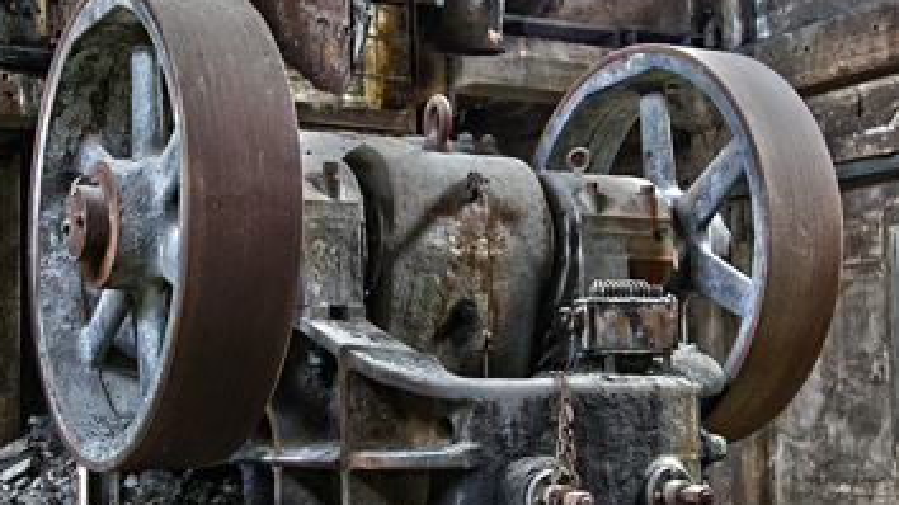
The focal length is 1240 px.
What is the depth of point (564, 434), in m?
3.13
